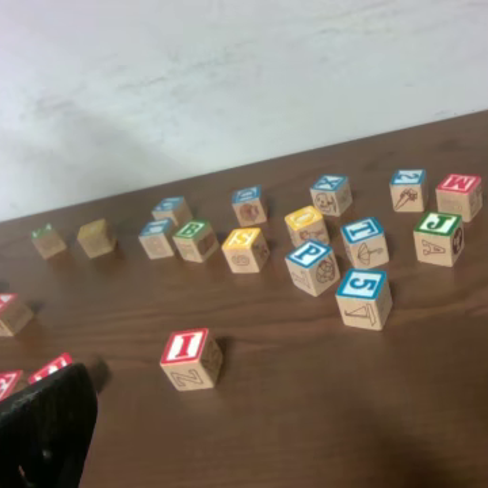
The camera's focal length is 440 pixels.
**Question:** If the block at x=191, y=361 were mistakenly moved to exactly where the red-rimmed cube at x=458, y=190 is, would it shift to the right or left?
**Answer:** right

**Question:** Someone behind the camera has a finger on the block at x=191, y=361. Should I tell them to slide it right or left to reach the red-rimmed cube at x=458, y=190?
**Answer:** right

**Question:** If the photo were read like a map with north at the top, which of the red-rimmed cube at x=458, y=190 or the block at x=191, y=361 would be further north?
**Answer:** the red-rimmed cube

